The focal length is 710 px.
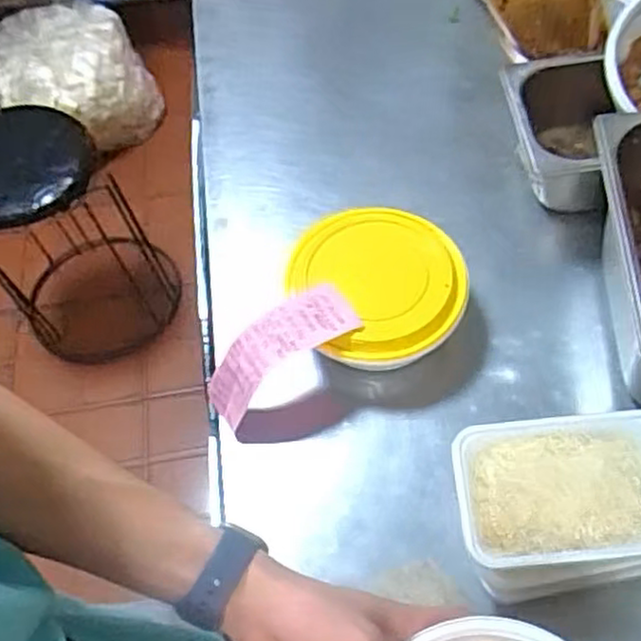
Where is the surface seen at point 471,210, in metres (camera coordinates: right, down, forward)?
(0.169, -0.119, 0.782)

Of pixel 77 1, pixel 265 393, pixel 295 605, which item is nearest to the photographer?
pixel 295 605

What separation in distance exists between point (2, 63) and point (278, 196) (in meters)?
1.332

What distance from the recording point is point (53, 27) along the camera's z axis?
1.866m

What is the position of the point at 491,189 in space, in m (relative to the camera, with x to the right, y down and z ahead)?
(0.196, -0.146, 0.800)

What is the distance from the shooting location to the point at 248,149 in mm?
861

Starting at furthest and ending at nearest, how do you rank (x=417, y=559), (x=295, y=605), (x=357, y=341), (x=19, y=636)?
1. (x=357, y=341)
2. (x=417, y=559)
3. (x=295, y=605)
4. (x=19, y=636)

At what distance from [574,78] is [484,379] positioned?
1.146 ft

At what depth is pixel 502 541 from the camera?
50.2cm

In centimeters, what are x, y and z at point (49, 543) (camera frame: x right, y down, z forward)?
(-14.2, 12.0, 38.4)

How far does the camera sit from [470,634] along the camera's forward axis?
40.3 cm

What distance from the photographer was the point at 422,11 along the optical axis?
39.10 inches

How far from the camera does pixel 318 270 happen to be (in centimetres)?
66.4

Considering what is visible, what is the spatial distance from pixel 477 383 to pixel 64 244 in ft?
4.513

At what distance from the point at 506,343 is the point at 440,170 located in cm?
25.1

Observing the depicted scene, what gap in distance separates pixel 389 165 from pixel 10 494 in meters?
0.577

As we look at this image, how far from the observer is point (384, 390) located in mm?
677

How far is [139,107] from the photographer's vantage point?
6.513 ft

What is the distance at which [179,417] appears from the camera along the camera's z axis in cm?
161.8

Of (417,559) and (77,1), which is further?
(77,1)

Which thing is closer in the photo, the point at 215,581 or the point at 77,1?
the point at 215,581

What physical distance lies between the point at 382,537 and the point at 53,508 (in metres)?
0.296

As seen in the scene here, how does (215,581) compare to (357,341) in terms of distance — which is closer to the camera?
(215,581)
